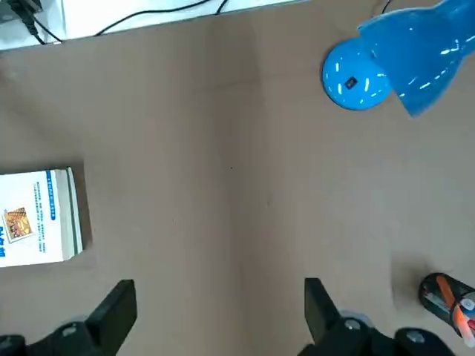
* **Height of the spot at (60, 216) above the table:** 51 mm.
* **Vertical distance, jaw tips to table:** 416 mm.
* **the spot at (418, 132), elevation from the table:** 0 mm.
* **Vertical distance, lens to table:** 570 mm.
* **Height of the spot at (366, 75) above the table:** 20 mm.
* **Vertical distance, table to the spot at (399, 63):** 316 mm.
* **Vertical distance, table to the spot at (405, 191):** 0 mm.
